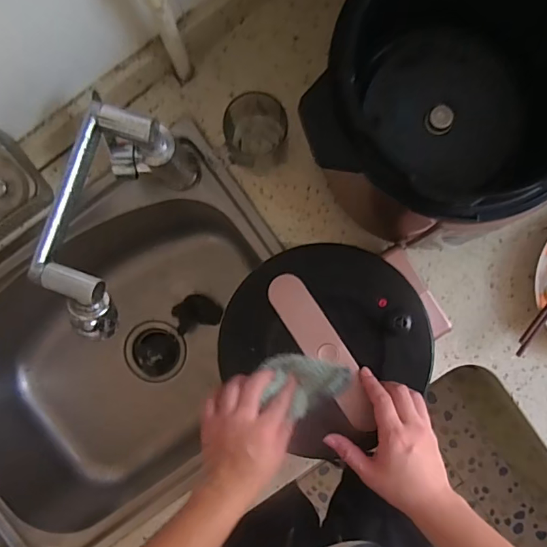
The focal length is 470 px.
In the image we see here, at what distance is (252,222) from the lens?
2.144ft

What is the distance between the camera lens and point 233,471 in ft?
1.543

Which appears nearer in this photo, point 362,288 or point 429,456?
point 429,456

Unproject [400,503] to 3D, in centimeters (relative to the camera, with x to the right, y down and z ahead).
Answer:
(13.4, 24.3, 45.8)

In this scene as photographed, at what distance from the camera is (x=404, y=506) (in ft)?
1.491

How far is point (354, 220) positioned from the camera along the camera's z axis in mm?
641

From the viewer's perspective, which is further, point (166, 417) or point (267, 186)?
point (166, 417)

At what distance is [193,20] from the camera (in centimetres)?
63.4

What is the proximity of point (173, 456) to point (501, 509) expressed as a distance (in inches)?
41.29

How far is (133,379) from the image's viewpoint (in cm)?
82.5

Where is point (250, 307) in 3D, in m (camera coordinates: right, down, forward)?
(-0.026, 0.045, 0.565)

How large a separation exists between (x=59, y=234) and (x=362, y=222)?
1.197 feet

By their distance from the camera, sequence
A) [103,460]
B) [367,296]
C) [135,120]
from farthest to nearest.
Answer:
[103,460] → [367,296] → [135,120]

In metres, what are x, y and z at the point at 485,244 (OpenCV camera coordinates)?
(0.286, -0.034, 0.632)

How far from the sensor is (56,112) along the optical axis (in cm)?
61.4

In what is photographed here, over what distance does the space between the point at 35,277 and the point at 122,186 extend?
0.215m

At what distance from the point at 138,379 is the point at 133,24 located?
20.96 inches

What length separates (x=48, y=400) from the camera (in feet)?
2.645

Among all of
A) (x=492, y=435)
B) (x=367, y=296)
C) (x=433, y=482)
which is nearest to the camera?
(x=433, y=482)

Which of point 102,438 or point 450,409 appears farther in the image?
point 450,409

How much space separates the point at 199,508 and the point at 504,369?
1.431 feet

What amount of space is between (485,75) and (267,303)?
347mm

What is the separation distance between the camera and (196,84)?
0.666m
